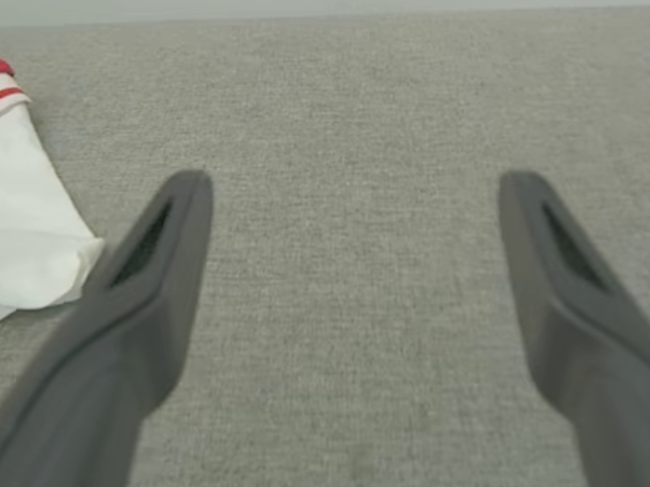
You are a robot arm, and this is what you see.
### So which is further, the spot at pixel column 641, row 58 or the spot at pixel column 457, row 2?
The spot at pixel column 457, row 2

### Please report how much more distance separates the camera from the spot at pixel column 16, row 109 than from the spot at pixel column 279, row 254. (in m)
0.061 m

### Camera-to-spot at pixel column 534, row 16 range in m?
0.388 m

